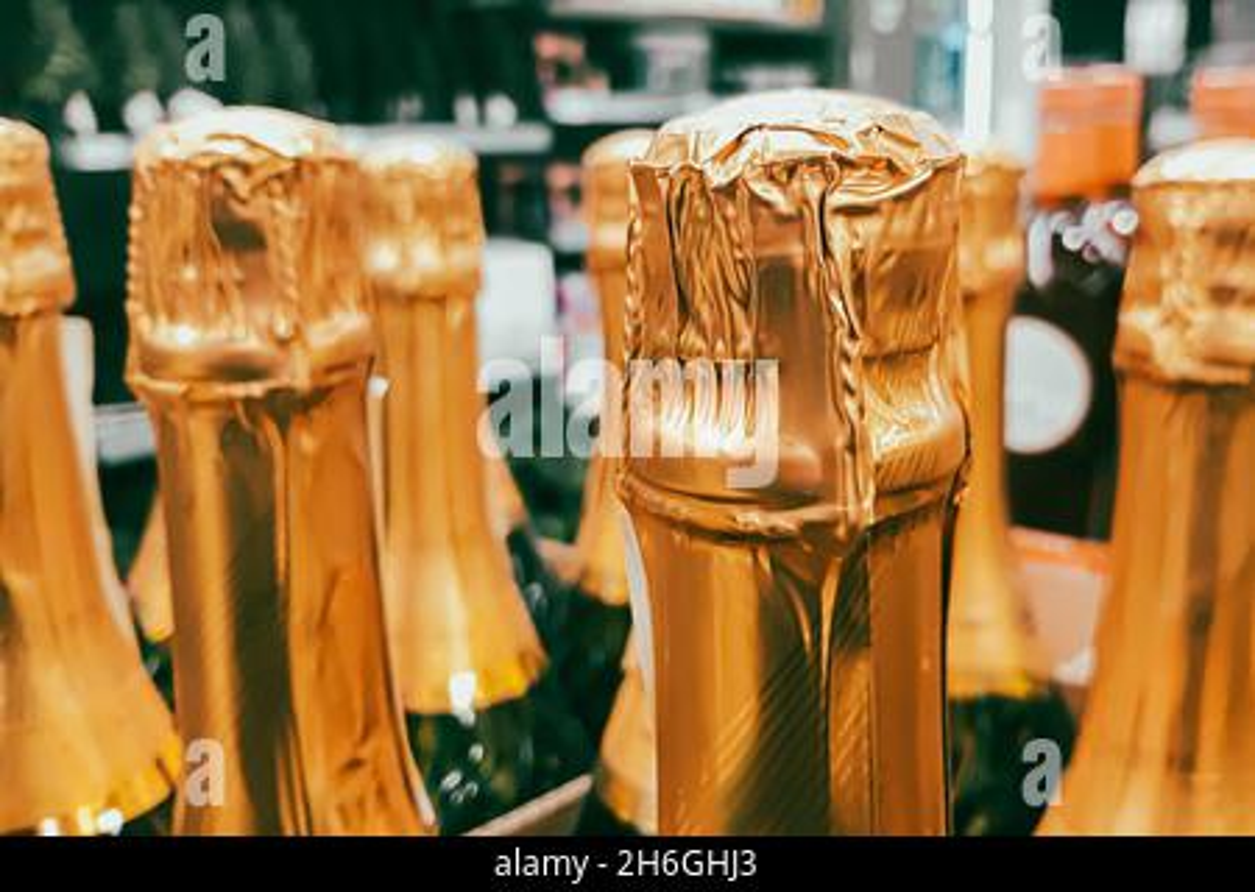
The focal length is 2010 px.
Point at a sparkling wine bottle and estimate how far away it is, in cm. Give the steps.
Location: (269, 478)
Opposite edges: (230, 110), (302, 834)
Size in pixels = sqrt((302 - 230)**2 + (834 - 110)**2) = 728 px
Real size ~ 11.1 cm
Distance = focal length * real size / size in pixels = 2010 * 11.1 / 728 = 30.6 cm
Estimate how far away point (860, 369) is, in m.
0.245
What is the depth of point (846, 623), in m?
0.254
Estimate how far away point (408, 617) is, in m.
0.418
